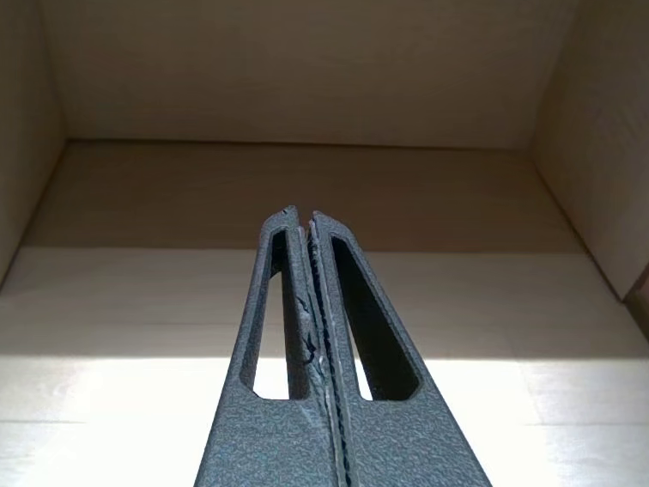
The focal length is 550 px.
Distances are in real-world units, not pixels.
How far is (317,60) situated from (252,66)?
144 millimetres

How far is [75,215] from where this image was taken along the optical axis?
1.117 metres

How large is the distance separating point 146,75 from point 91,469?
84.9 cm

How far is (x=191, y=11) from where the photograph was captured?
114.0 centimetres

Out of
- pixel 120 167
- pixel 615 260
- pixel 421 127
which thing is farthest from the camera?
pixel 421 127

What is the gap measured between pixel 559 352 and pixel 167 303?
68.7 cm

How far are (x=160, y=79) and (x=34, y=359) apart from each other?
684 mm

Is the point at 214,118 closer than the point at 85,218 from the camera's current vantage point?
No

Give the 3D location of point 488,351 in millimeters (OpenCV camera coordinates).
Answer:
(276, 184, 980)

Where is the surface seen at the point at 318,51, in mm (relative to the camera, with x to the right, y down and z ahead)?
(-18, -423, 1231)

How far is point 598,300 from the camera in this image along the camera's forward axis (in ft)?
3.609

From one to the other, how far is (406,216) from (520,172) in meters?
0.354

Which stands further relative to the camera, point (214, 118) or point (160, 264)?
point (214, 118)

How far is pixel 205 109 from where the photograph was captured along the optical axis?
1297 mm

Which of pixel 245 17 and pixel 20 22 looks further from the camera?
pixel 245 17

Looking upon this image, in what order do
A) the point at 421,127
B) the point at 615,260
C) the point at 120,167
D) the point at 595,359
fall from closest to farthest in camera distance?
the point at 595,359, the point at 615,260, the point at 120,167, the point at 421,127

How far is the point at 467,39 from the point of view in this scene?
1247mm

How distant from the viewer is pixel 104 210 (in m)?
1.136

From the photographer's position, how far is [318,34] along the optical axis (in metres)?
1.203

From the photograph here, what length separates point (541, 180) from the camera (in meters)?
1.372

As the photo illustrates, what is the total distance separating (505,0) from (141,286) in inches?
37.00

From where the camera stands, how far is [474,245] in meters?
1.181

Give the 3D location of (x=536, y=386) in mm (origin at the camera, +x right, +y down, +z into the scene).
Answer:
(340, 231, 940)
